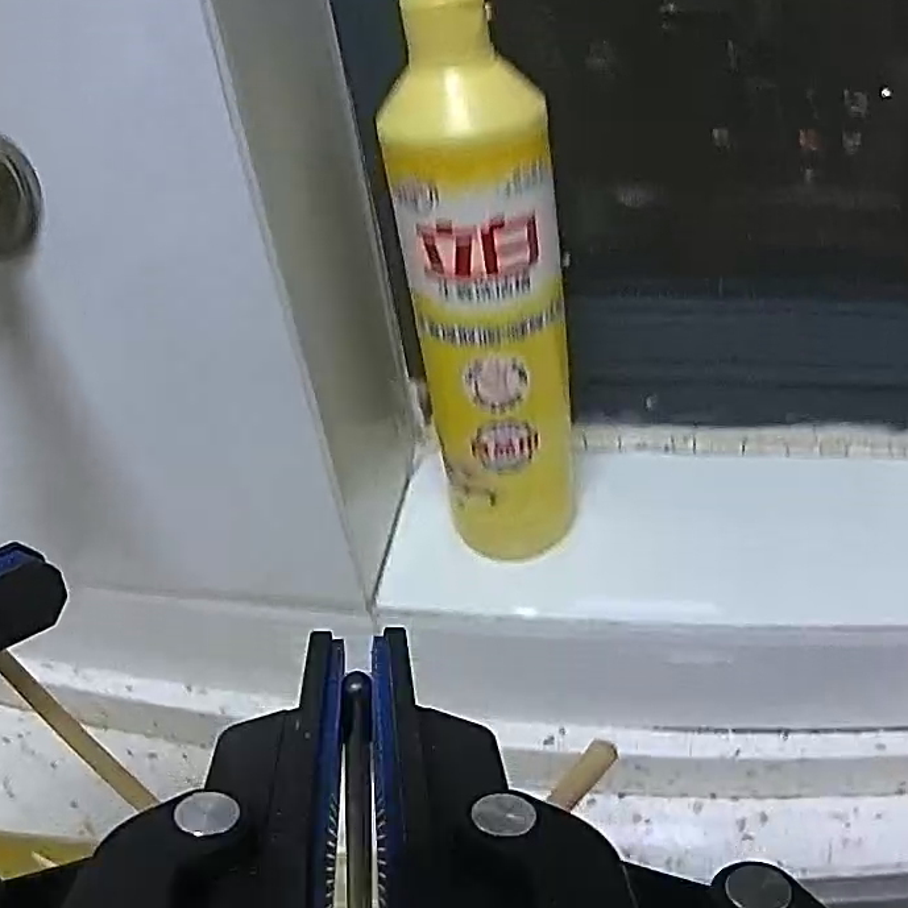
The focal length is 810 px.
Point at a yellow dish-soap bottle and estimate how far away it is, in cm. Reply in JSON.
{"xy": [490, 294], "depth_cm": 27.4}
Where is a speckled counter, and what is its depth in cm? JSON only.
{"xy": [774, 808], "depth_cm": 36.5}
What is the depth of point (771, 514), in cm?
35.6
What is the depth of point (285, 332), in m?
0.273
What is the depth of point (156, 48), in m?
0.213
